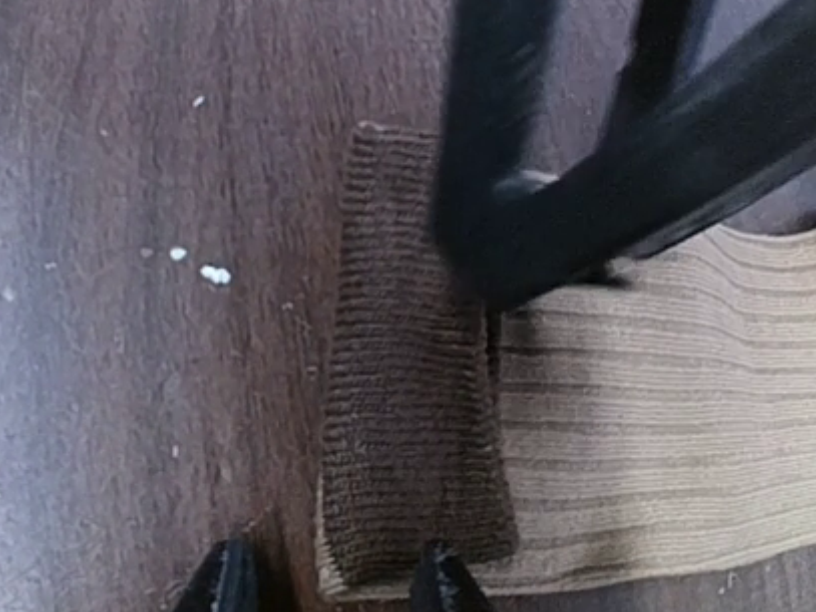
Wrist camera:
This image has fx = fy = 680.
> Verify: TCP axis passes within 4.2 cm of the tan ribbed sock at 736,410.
no
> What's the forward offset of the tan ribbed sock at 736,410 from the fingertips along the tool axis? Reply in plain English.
The gripper's remaining advance to be level with the tan ribbed sock at 736,410 is 3.1 cm.
